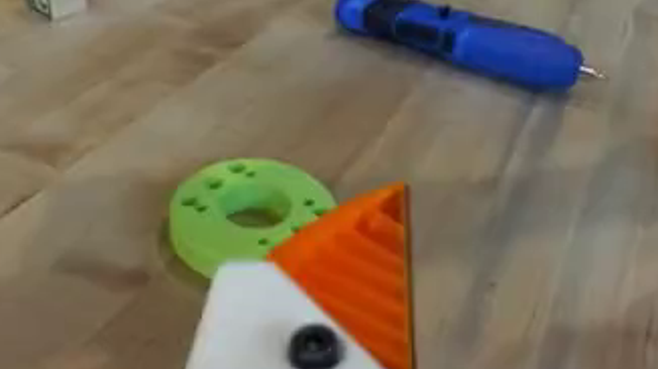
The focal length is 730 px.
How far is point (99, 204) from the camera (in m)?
0.401
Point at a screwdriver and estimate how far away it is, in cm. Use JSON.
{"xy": [503, 51], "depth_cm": 57.2}
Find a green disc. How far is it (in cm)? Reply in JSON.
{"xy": [251, 198], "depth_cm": 41.1}
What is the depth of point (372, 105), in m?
0.533
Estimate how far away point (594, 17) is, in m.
0.745
